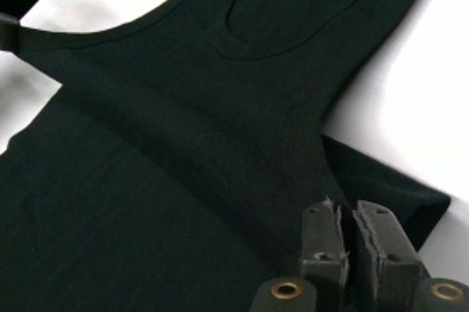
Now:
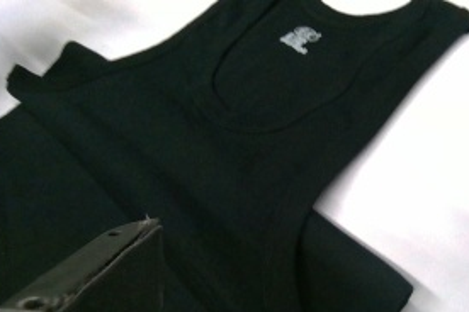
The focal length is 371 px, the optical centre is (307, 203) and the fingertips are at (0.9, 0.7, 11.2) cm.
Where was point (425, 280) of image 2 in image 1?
[458, 195]
